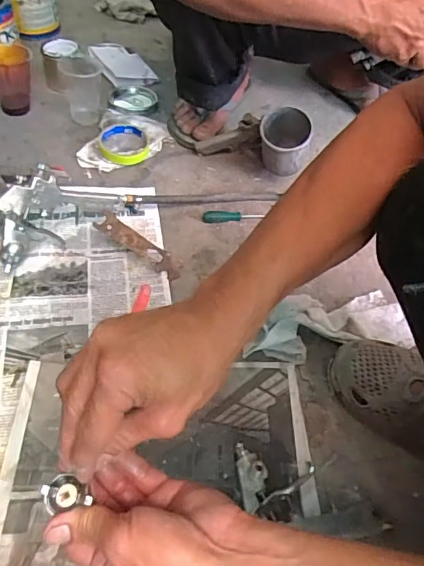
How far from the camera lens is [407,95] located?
325 mm

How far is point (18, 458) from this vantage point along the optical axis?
0.522m

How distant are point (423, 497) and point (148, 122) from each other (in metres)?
0.759

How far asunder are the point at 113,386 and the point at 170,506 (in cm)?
11.3

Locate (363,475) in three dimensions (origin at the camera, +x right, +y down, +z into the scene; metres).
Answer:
(0.174, 0.219, 0.547)

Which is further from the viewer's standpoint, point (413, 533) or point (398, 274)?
point (413, 533)

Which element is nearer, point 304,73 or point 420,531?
point 420,531

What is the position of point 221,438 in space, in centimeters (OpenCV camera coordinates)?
(1.2, 17.8, 56.0)

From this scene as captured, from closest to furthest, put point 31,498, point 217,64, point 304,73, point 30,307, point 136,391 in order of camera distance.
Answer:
point 136,391
point 31,498
point 30,307
point 217,64
point 304,73

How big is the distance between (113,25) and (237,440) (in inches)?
42.74

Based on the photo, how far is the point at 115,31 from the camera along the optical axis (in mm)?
1183

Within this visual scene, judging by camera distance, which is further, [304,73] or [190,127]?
[304,73]

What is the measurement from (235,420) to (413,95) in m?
0.401

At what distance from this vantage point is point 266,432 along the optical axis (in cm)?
56.6

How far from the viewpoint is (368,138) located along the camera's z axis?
32.3 centimetres

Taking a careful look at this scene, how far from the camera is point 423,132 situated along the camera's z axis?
318mm

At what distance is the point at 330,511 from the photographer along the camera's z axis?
0.517 meters

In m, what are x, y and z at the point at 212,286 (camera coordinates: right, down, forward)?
(0.001, 0.002, 0.326)

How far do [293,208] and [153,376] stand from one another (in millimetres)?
150

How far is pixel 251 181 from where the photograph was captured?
0.859 metres

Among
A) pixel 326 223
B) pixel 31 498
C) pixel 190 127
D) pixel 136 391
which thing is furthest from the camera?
pixel 190 127

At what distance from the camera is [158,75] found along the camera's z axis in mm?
1039

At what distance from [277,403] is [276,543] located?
30.5 cm
